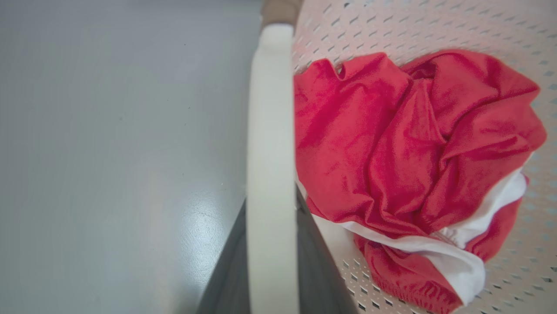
Less than 0.28 m between the lens and point (361,247)?

Yes.

Between point (446,276) and point (440,58), which is at greater depth?

point (440,58)

Estimate the camera's range to point (305,136). Use metres.

0.195

Point (377,206) is less than 0.09 m from camera, true?

No.

Tell me the distance from the camera to point (389,54). Use metres.

0.172

What distance is point (399,193) from the camera at, in metres?

0.186

How much is the distance from point (361,247) to point (399,193), in metres?

0.066

